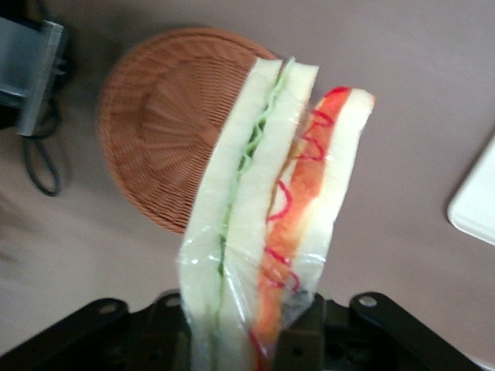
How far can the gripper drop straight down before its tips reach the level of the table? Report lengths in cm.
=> 36.6 cm
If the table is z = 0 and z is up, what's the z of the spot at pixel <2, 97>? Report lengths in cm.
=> 6.4 cm
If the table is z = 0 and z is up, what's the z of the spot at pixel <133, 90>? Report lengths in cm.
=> 3.2 cm
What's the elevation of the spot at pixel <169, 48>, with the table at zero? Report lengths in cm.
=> 4.5 cm
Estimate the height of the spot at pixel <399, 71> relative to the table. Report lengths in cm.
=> 0.0 cm
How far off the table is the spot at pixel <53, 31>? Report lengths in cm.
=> 7.8 cm
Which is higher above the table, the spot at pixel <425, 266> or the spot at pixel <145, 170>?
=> the spot at pixel <145, 170>
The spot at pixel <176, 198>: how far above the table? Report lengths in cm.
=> 2.3 cm
